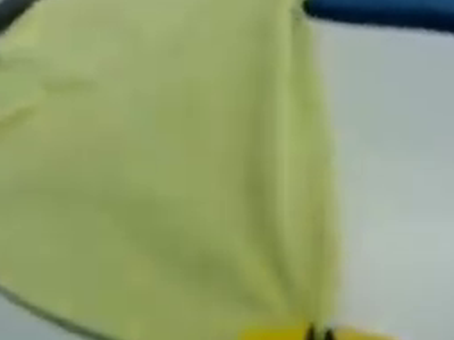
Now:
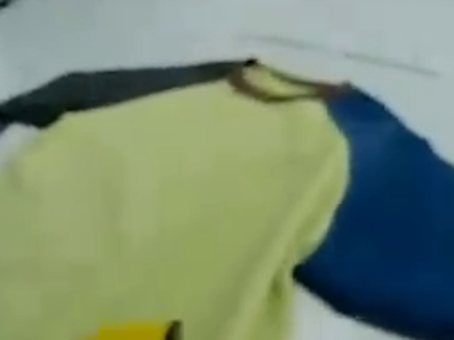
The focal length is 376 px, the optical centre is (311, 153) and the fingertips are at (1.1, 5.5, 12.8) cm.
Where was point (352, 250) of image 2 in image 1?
out of view
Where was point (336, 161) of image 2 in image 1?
out of view
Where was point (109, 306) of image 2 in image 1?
[151, 82]
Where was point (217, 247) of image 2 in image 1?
[230, 16]
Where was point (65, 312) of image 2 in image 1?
[105, 108]
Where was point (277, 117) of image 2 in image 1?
out of view
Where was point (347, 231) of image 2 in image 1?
out of view
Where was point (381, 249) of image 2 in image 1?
out of view
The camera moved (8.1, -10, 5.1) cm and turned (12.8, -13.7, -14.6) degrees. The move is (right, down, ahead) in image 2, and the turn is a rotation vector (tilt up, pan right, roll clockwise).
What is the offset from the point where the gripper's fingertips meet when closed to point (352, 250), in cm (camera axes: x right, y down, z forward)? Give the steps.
Match in image 1: out of view, so can't triangulate
Depth ≈ 20.7 cm
Right of the camera ≈ 2.3 cm
Down from the camera ≈ 5.5 cm
Offset = (right, down, depth) - fingertips = (2.3, 5.5, 20.7) - (1.1, 5.5, 12.8) = (1.2, 0.0, 7.9) cm
Between the fingers? no
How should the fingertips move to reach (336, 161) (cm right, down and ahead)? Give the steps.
Match in image 1: out of view, so can't triangulate
Depth ≈ 27.3 cm
Right of the camera = (x - centre x) * depth / focal length = (336 - 311) * 27.3 / 376 = 1.8 cm
Down from the camera = (y - centre y) * depth / focal length = (161 - 153) * 27.3 / 376 = 0.6 cm
Offset = (right, down, depth) - fingertips = (1.8, 0.6, 27.3) - (1.1, 5.5, 12.8) = (0.7, -4.9, 14.5) cm
Between the fingers? no
